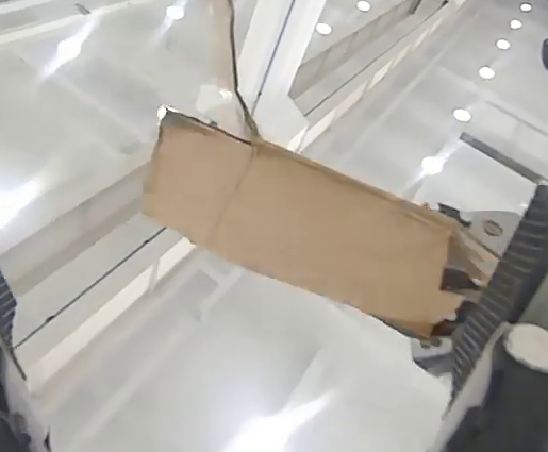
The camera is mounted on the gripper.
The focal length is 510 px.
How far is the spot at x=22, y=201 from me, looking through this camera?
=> 3.88 m
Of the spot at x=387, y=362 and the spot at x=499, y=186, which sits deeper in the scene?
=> the spot at x=499, y=186
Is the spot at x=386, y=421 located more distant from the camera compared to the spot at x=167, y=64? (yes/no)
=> no
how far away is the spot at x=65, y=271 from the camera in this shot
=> 4.00 m
